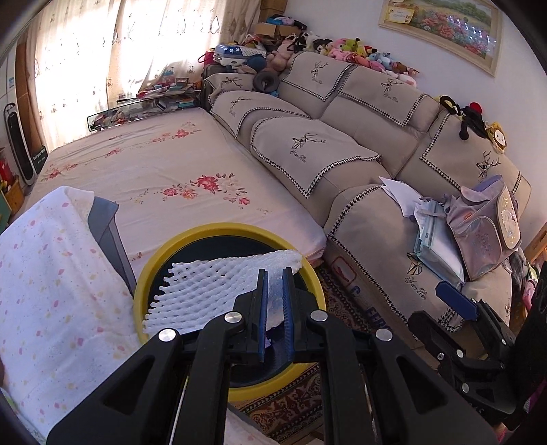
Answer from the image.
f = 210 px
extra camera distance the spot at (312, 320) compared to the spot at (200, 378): 0.029 m
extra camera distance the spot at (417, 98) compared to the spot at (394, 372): 0.814 m
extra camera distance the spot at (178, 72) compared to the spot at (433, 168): 0.901 m
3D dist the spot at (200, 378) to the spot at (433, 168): 1.284 m
